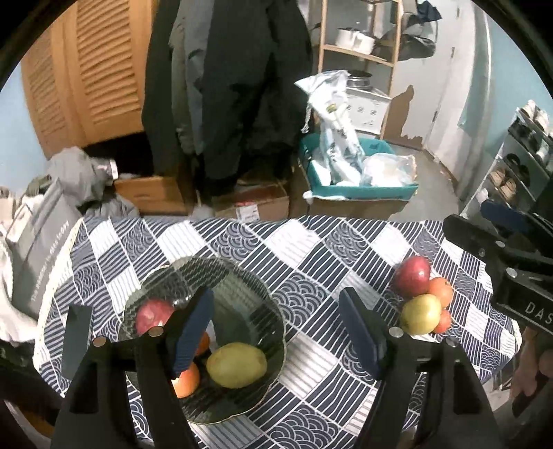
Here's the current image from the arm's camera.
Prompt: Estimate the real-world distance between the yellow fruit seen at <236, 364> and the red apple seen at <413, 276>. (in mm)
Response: About 294 mm.

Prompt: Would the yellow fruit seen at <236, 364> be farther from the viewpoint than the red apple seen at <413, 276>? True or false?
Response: False.

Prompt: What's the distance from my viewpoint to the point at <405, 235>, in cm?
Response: About 38.8 cm.

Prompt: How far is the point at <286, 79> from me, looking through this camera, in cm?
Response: About 44.2 cm.

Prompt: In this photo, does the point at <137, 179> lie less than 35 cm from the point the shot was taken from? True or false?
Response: False.

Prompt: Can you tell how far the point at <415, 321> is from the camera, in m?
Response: About 0.255 m.

